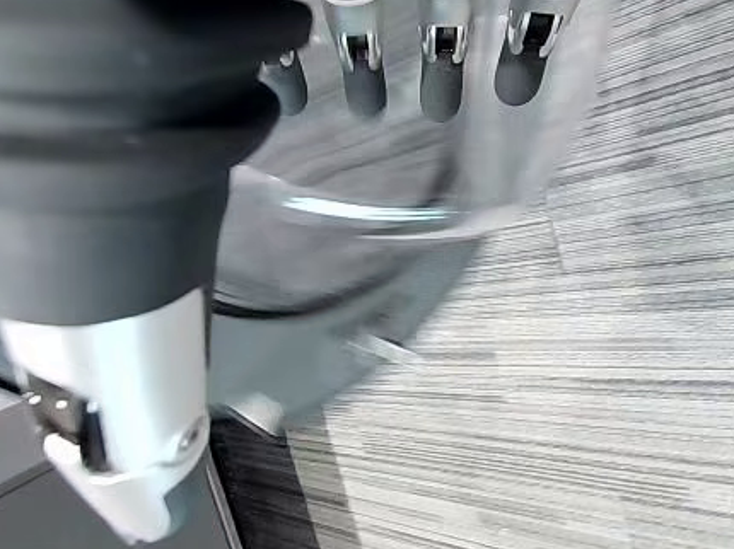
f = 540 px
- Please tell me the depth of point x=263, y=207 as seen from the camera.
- 21.2 cm
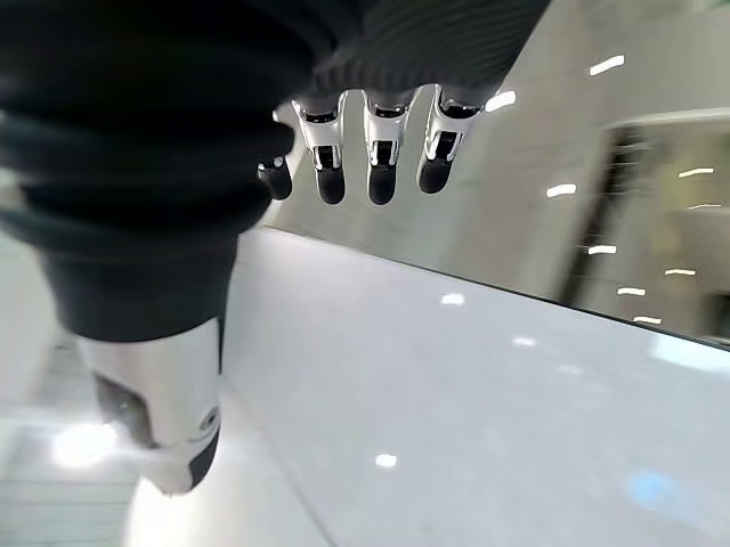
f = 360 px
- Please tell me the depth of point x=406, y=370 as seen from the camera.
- 87.4 cm
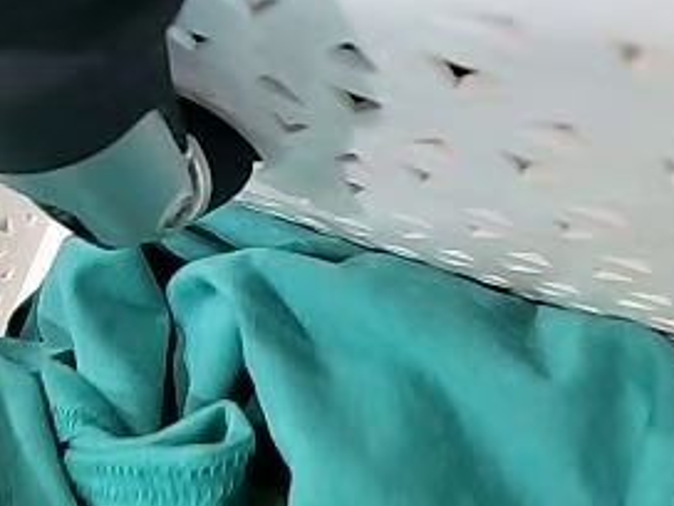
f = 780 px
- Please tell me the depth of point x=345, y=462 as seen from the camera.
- 13.3 cm
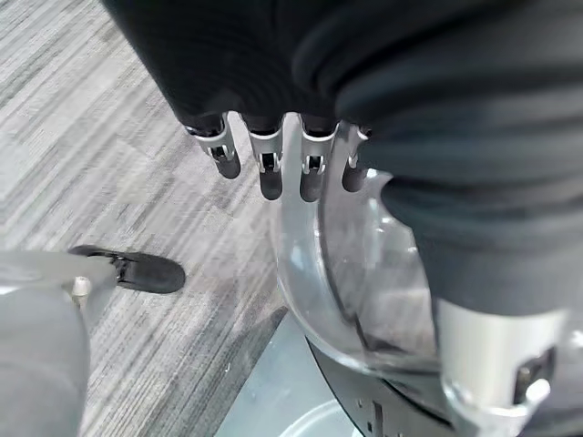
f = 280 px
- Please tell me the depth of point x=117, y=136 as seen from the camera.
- 51.9 cm
